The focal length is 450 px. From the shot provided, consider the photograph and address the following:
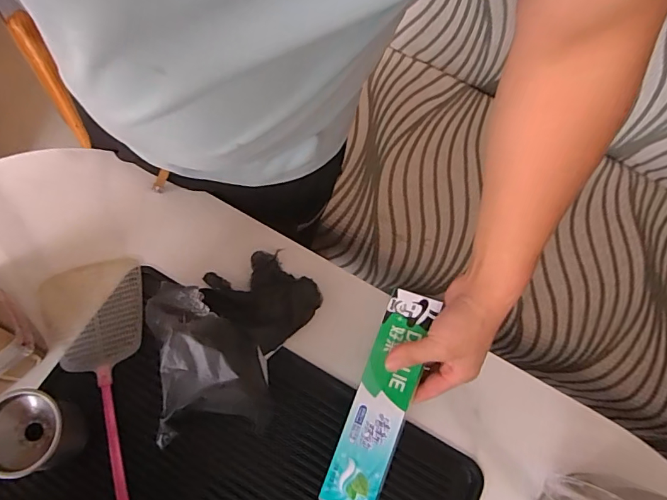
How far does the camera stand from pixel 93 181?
0.599m

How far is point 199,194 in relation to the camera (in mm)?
619

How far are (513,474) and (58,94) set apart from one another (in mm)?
1251

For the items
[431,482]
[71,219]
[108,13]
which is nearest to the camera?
[108,13]

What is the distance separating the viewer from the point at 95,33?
0.877 feet

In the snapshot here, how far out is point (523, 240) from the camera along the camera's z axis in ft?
1.343

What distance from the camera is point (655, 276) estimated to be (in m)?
1.042

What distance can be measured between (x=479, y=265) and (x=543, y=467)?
0.277m

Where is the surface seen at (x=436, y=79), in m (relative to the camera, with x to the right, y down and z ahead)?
(0.245, -0.418, 1.158)

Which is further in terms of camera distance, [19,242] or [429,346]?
[19,242]

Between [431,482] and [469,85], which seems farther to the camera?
[469,85]

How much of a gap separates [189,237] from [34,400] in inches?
10.76

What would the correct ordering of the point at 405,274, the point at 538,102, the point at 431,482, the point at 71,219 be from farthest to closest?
the point at 405,274 → the point at 71,219 → the point at 431,482 → the point at 538,102

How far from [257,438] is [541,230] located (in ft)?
1.244

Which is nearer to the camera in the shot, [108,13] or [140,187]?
[108,13]

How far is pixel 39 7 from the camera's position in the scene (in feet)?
0.887

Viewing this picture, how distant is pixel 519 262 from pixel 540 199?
0.056 meters

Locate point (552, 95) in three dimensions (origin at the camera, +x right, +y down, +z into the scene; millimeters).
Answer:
(153, -109, 344)

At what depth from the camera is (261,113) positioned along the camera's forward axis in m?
0.339

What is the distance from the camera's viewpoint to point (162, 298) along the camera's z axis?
49.2 cm

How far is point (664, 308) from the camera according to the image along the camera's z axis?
1005mm

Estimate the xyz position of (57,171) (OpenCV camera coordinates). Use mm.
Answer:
(-394, -112, 607)

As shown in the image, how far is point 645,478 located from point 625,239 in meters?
0.662
